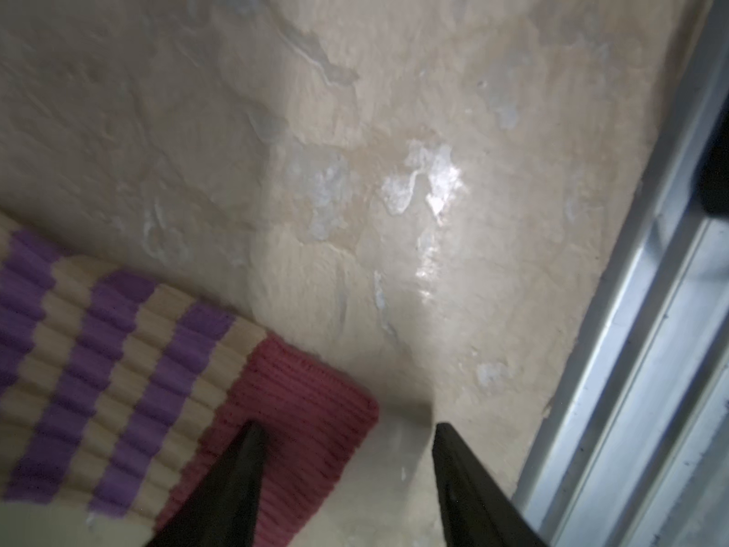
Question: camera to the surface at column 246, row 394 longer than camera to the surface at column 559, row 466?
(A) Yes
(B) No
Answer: B

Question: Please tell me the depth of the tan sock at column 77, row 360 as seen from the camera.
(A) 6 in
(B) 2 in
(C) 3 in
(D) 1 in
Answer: C

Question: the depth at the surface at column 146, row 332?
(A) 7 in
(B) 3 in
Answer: B

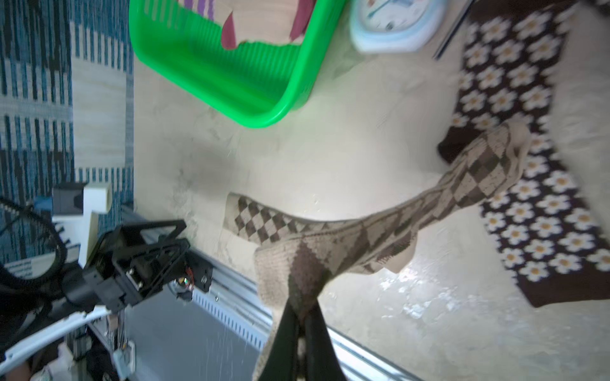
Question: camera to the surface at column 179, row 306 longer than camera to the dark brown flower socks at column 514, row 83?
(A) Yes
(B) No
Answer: A

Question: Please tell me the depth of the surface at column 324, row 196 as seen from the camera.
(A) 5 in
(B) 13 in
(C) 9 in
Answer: B

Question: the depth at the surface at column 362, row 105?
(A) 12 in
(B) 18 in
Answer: A

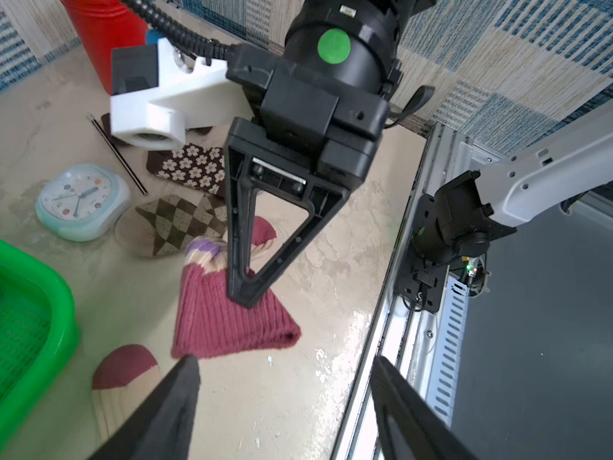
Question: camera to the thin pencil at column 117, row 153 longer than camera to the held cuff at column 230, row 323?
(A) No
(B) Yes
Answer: B

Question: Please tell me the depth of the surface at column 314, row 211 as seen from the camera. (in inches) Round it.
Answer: 5 in.

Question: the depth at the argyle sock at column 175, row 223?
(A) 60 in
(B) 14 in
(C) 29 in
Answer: B

